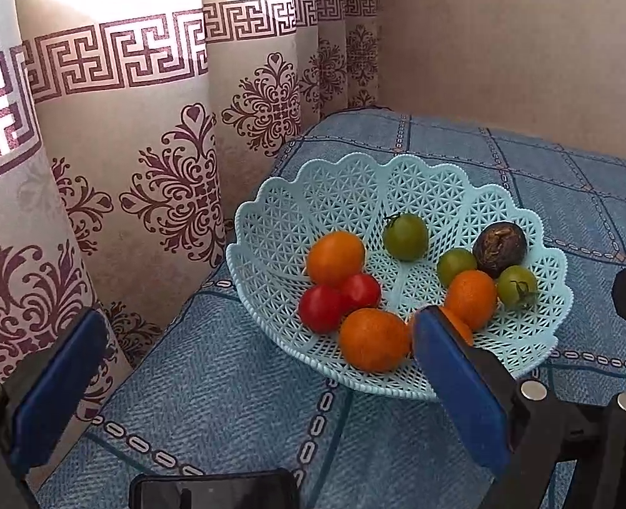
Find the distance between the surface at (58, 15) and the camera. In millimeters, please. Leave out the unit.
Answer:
183
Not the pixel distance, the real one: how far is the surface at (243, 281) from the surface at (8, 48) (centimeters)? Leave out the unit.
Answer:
16.7
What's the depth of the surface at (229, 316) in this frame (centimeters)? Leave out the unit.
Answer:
24.3
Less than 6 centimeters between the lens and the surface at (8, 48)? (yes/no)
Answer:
No.
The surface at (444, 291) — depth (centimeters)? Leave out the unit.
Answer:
26.8
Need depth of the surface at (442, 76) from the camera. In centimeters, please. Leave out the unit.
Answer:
113.7
